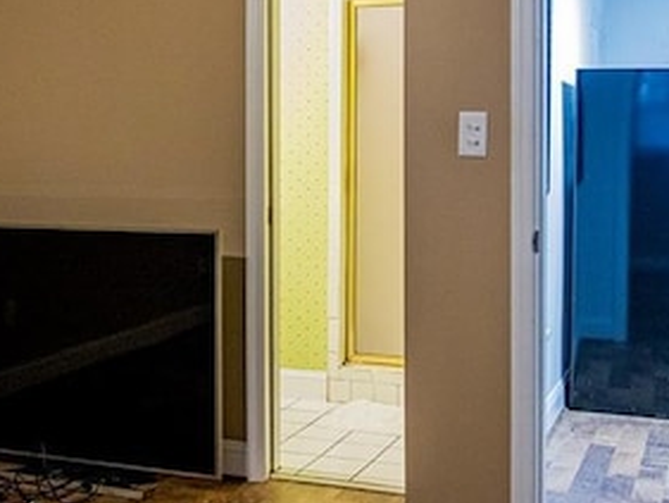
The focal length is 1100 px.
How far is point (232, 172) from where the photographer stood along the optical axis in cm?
388

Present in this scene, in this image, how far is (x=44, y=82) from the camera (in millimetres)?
4115

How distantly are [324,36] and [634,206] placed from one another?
5.30ft

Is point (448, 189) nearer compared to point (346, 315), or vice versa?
point (448, 189)

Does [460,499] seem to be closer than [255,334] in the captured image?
Yes

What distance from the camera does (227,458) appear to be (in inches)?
154

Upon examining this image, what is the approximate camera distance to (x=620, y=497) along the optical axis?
12.6 ft

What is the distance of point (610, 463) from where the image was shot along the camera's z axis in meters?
4.27

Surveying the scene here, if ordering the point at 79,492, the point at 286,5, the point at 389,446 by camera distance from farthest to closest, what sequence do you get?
the point at 286,5, the point at 389,446, the point at 79,492

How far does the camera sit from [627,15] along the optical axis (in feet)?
26.7

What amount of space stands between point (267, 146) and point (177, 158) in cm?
36

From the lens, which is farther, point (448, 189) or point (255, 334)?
point (255, 334)

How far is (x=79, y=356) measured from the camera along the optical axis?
12.7ft

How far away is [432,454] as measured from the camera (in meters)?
3.02

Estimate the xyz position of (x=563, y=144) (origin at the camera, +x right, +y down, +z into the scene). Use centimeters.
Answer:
(105, -50, 511)

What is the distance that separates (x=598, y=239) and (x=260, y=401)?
2.01m

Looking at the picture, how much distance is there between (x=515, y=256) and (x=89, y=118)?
1.88 meters

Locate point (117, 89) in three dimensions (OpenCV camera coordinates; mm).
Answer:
(-803, -600, 4014)

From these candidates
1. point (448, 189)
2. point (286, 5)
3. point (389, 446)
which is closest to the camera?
point (448, 189)

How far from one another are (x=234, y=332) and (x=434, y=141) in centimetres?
127

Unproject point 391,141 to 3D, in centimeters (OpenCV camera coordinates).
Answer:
(27, -53, 530)

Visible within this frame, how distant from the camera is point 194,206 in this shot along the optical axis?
394 centimetres

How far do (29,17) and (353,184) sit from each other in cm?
183
